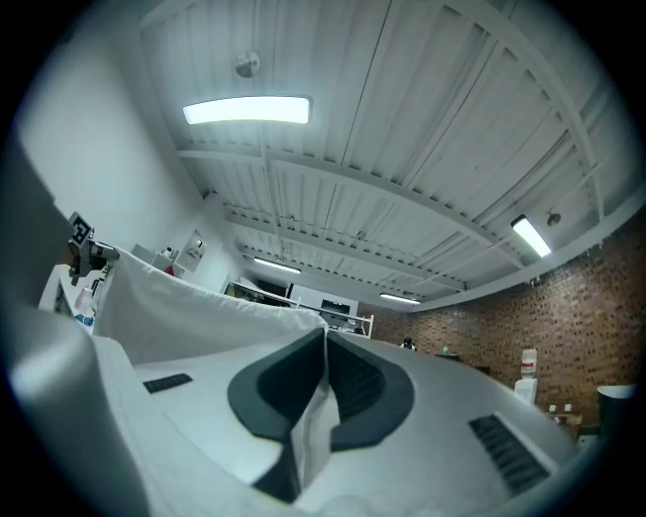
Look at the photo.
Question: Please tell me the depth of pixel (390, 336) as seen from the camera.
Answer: 491.6 centimetres

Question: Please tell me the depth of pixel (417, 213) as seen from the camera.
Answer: 167.9 centimetres

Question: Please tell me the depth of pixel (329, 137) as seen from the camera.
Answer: 118.7 centimetres

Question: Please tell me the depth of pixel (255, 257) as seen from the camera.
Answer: 336.2 centimetres

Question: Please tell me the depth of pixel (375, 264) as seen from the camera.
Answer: 269.7 centimetres

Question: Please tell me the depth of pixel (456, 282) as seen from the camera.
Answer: 279.8 centimetres

